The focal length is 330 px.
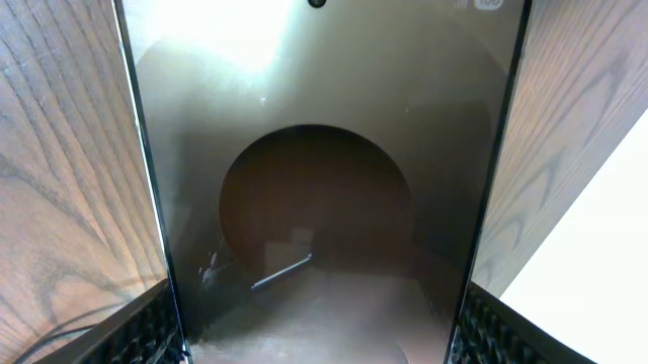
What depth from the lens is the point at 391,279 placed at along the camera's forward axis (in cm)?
8.4

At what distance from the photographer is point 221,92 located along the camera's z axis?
6.8 centimetres

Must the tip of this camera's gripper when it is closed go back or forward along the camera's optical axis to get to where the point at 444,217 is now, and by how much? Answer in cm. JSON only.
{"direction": "back", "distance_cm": 1.8}

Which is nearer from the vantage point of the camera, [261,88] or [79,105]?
[261,88]

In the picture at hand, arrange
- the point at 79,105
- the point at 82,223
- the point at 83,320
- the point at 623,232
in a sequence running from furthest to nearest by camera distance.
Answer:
the point at 623,232
the point at 83,320
the point at 82,223
the point at 79,105

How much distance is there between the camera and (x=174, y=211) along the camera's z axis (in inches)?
3.10

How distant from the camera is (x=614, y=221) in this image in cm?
41.5

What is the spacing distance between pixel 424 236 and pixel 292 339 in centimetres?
4.8

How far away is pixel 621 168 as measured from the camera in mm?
391

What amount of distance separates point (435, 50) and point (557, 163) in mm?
385

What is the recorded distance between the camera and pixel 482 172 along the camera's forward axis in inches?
2.87

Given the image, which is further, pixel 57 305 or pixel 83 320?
pixel 83 320

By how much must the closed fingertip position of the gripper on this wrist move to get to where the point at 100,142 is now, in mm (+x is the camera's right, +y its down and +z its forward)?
(-127, -57, 90)

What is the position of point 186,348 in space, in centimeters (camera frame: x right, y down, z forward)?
(-3.9, 4.6, 9.0)

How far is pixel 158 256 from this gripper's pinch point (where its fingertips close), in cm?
21.5

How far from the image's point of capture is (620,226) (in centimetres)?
41.0

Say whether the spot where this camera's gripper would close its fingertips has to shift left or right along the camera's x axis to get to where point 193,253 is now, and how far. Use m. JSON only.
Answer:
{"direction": "left", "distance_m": 0.032}

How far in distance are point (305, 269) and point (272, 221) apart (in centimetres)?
1.5

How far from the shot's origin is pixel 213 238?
81mm

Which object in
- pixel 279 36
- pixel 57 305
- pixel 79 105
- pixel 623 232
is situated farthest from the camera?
pixel 623 232

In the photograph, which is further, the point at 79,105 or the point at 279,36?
the point at 79,105

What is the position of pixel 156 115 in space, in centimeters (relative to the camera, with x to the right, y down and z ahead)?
(-3.7, -1.4, 7.1)

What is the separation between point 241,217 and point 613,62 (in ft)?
1.16

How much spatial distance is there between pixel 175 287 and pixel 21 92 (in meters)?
0.15

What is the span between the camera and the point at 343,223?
3.11 inches

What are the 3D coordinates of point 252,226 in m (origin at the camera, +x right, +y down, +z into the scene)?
(-0.018, 0.011, 0.080)

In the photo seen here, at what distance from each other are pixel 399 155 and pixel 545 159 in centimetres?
35.4
